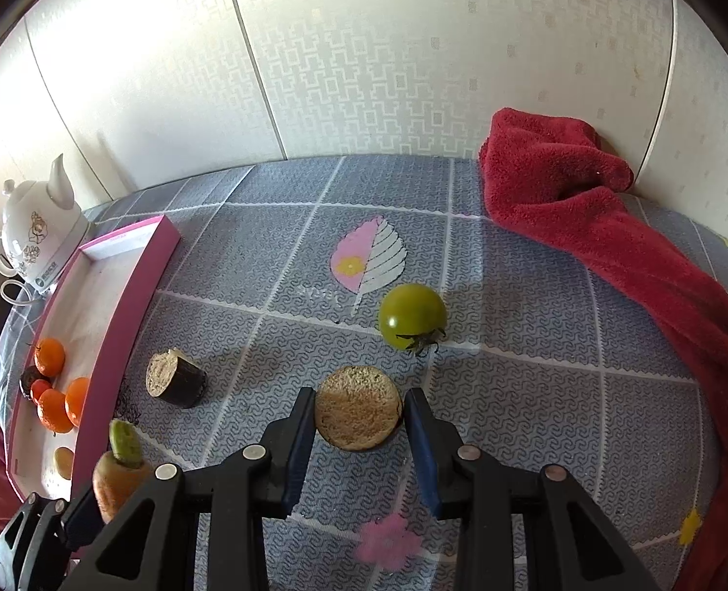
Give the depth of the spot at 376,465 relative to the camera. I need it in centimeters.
The spot at 376,465 sits about 12.1 cm away.
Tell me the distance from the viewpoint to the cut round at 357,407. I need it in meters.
Roughly 0.106 m.
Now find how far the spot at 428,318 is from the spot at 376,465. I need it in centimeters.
Just about 7.2 cm.
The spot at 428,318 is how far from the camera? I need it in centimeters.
I'd estimate 13.2 cm.
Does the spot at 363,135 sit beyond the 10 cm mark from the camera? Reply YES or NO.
YES
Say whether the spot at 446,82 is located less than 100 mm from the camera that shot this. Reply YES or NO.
NO
